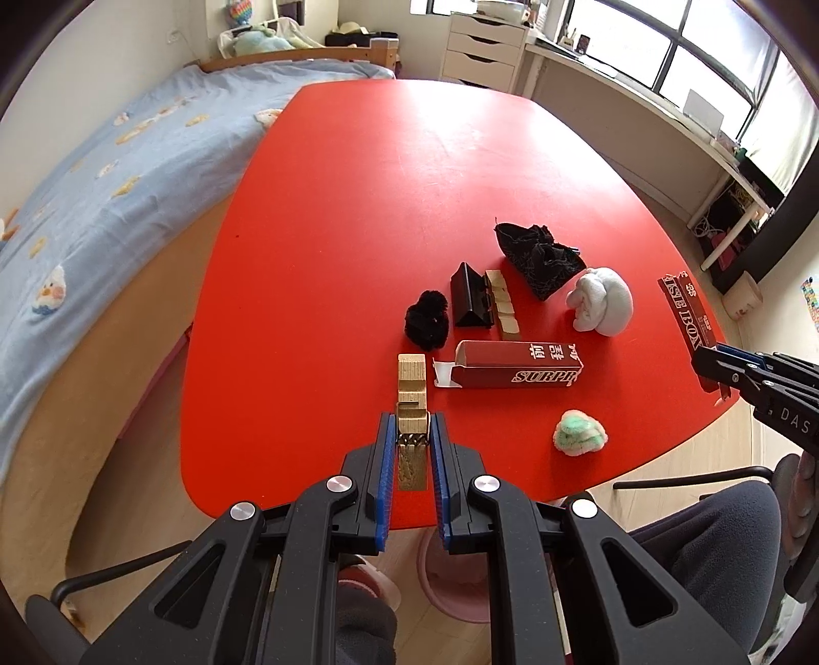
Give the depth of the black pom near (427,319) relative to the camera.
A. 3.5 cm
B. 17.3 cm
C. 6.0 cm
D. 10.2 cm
B
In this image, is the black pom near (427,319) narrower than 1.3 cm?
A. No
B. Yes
A
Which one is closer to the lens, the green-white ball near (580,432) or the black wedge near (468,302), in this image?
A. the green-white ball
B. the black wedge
A
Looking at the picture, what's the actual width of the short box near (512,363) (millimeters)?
27 mm.
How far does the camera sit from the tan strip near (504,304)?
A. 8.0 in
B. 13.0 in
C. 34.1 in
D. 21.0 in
A
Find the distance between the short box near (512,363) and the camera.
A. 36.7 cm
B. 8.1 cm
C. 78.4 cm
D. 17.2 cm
D
